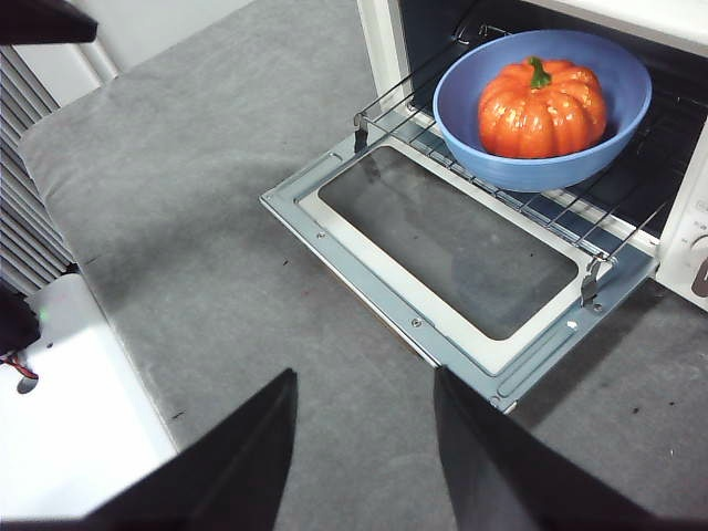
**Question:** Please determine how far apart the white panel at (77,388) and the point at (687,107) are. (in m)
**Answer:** 0.49 m

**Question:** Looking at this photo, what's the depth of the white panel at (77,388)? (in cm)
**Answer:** 42 cm

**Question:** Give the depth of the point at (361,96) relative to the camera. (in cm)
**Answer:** 59 cm

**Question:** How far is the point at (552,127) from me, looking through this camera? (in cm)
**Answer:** 31 cm

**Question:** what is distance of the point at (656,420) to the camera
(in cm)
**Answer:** 32 cm

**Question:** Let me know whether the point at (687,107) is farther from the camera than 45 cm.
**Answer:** no

